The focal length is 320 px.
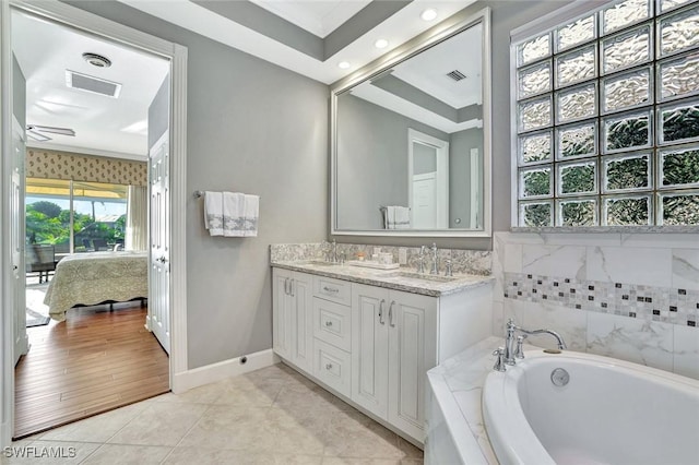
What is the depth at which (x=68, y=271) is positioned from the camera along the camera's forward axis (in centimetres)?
410

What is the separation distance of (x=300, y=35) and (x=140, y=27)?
1.12 metres

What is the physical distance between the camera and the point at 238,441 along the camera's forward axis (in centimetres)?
177

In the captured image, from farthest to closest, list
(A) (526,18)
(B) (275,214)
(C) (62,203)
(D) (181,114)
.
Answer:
(C) (62,203), (B) (275,214), (D) (181,114), (A) (526,18)

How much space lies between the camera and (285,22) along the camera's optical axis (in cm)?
250

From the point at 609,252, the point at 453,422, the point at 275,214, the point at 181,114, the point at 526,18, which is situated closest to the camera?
the point at 453,422

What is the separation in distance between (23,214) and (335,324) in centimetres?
270

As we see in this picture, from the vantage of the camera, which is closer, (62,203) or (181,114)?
(181,114)

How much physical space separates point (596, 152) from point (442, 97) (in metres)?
1.01

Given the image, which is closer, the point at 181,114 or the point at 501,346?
the point at 501,346

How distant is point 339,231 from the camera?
3.06 metres

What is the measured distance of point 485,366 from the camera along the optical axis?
1.52 meters

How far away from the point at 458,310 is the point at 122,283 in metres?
4.67

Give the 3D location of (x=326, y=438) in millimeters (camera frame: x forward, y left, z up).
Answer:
(1796, 131, -1152)

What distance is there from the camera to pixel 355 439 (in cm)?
179

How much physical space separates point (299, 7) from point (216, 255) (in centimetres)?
203

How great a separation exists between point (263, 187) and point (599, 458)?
261cm

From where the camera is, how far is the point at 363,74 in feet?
9.29

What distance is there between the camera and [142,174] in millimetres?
7160

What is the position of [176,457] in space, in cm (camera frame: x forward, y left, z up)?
(164, 88, -115)

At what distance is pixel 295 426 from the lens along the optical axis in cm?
190

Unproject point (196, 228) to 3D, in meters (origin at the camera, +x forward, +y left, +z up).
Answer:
(2.38, 1.14, 0.03)

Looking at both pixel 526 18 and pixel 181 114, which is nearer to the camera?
pixel 526 18
